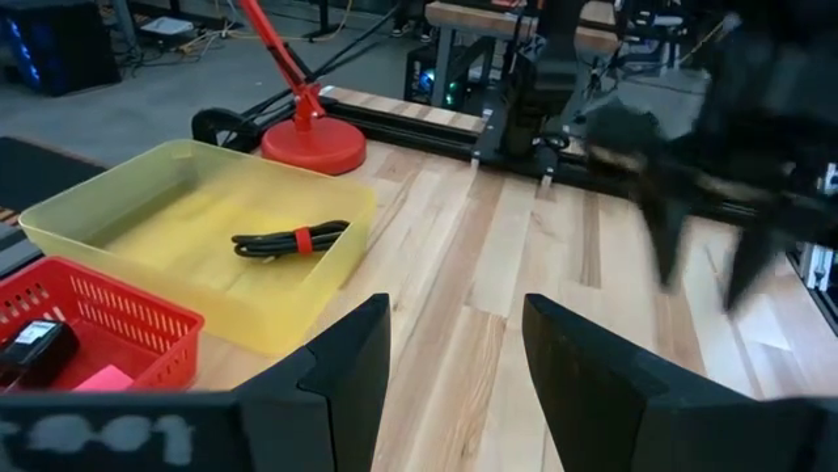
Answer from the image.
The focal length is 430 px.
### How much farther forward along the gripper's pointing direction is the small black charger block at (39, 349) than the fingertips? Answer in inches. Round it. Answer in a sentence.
Along the gripper's pointing direction, the small black charger block at (39, 349) lies ahead of the fingertips by 6 inches.

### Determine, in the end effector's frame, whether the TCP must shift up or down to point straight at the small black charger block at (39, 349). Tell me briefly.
Shift down.

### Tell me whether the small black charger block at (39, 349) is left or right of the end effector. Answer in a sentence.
Measured against the claw, the small black charger block at (39, 349) lies left.

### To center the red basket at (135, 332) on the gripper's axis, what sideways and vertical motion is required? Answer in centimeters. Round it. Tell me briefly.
Move 23 centimeters left and 12 centimeters down.

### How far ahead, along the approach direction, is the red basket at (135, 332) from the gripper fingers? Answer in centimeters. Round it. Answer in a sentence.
The forward offset of the red basket at (135, 332) from the gripper's fingertips along the gripper's axis is 18 centimeters.

